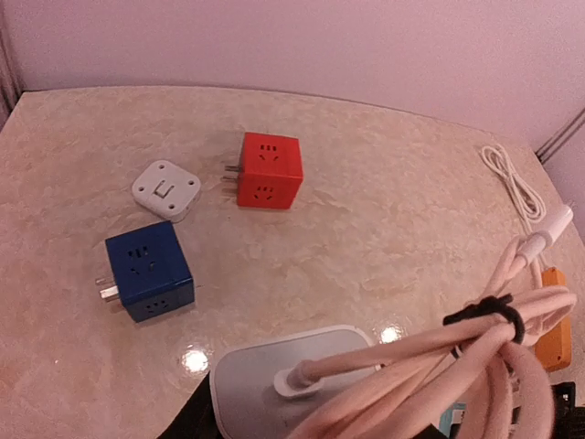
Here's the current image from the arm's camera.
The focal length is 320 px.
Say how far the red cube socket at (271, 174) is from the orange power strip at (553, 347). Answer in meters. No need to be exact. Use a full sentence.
The vector from the red cube socket at (271, 174) to the orange power strip at (553, 347) has a length of 0.44 meters.

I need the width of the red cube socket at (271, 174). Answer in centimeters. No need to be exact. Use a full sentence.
The red cube socket at (271, 174) is approximately 6 centimeters in width.

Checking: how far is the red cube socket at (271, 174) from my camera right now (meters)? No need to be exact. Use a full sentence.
The red cube socket at (271, 174) is at a depth of 0.31 meters.

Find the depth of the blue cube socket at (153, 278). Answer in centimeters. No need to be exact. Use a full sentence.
From the lens, the blue cube socket at (153, 278) is about 22 centimeters away.

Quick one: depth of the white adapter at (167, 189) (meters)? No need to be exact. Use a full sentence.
Relative to the camera, the white adapter at (167, 189) sits at a depth of 0.32 meters.

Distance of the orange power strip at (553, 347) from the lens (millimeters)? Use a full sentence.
The orange power strip at (553, 347) appears at a camera distance of 319 millimeters.

